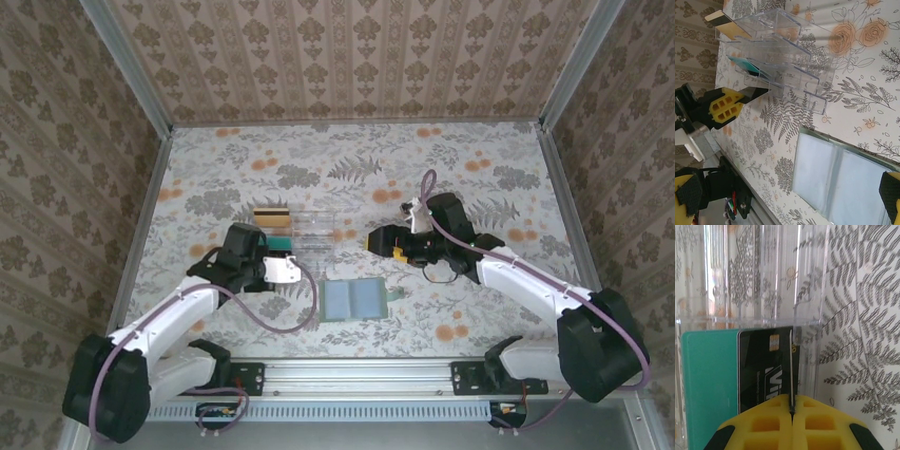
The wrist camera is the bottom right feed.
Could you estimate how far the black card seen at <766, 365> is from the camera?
Looks like 0.125 meters.
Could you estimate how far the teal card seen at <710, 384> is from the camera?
Looks like 0.113 meters.
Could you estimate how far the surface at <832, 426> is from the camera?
Looks like 0.068 meters.
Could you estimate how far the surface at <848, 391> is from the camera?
Looks like 0.133 meters.
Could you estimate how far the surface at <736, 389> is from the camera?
Looks like 0.120 meters.
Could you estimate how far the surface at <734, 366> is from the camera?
Looks like 0.117 meters.
